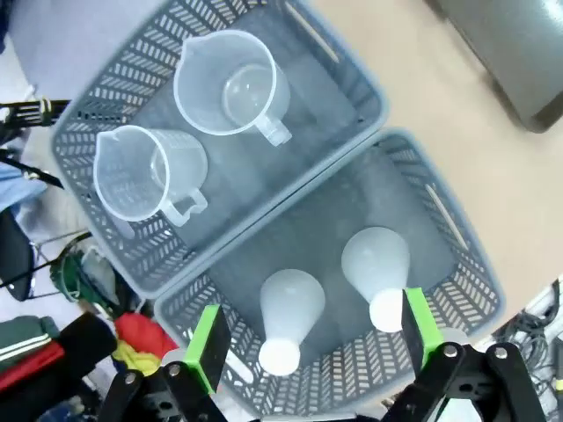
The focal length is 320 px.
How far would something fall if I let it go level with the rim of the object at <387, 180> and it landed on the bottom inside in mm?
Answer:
121 millimeters
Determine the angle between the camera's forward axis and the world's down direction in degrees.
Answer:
16°
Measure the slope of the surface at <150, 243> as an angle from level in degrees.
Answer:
89°
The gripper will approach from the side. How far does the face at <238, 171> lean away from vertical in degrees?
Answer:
87°
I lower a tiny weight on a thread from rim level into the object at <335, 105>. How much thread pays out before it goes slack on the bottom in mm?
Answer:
122 millimeters
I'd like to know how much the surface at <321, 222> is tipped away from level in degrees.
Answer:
1°
